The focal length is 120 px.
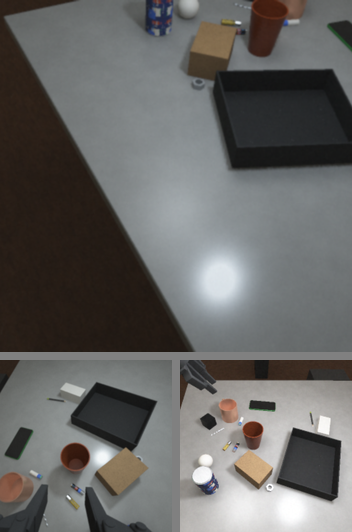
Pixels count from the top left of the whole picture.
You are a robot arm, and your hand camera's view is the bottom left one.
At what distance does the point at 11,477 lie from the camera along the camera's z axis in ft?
1.198

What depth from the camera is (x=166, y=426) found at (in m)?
0.539

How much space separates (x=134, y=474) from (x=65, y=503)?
234 millimetres

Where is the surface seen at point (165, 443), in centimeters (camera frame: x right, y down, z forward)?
(28.9, -1.1, 50.6)

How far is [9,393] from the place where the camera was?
0.586 meters

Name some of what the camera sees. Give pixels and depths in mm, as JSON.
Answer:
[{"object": "phone", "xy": [19, 443], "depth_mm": 457}, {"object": "mug", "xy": [13, 488], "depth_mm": 389}, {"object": "cup", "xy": [75, 457], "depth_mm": 444}, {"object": "battery", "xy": [72, 501], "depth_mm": 381}, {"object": "box", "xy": [120, 472], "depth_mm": 379}, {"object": "bin", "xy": [114, 415], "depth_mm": 547}]

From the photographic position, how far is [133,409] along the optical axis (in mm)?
567

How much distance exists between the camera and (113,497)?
0.411 m

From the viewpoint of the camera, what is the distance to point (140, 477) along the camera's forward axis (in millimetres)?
446

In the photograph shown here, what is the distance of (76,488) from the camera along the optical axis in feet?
1.311

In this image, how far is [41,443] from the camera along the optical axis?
47.2 centimetres

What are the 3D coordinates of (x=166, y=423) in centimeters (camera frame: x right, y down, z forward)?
(31.7, -9.2, 54.5)
